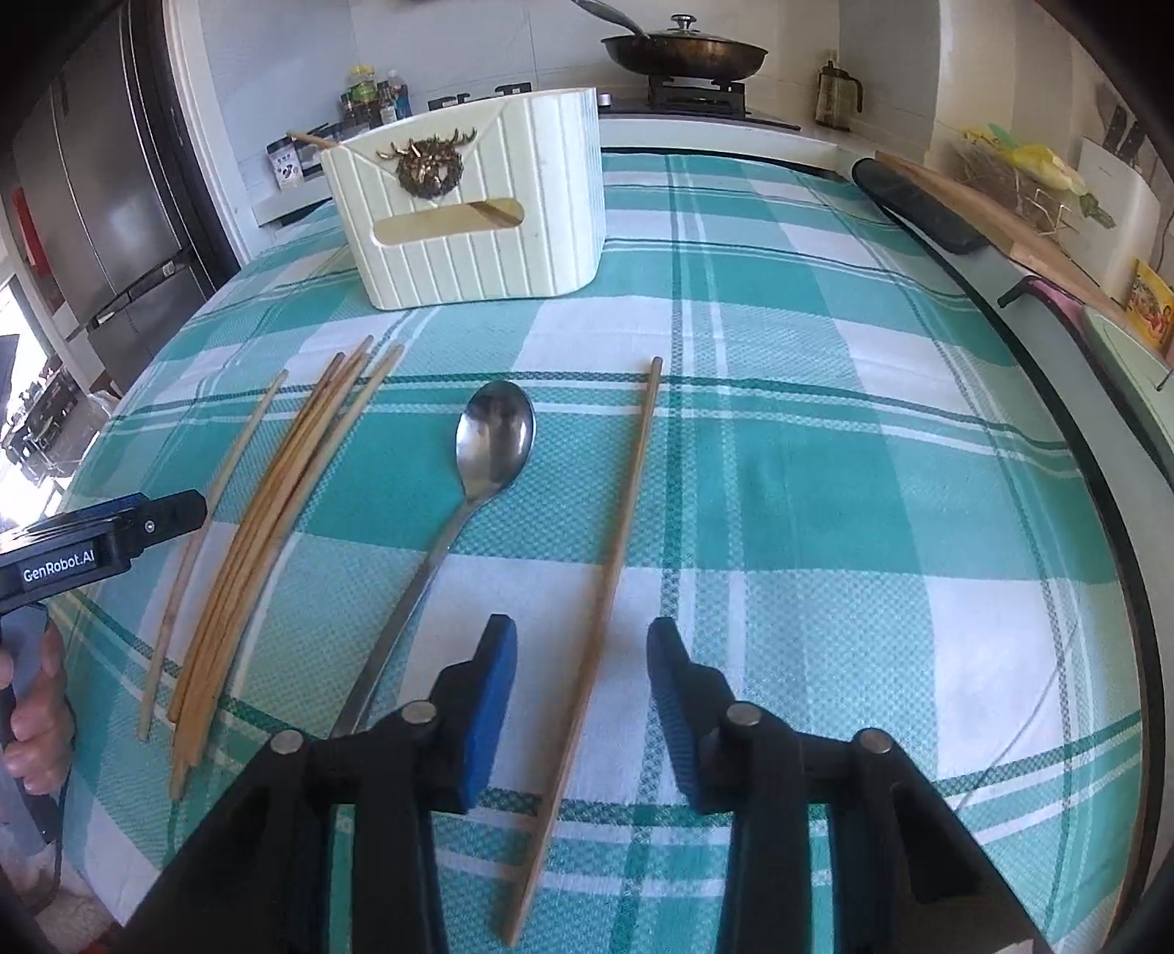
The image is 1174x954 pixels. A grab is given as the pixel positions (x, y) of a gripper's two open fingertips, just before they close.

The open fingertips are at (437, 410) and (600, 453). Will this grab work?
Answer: Yes

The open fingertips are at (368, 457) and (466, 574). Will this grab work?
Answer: No

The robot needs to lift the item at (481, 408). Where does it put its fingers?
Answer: [[451, 401], [557, 507]]

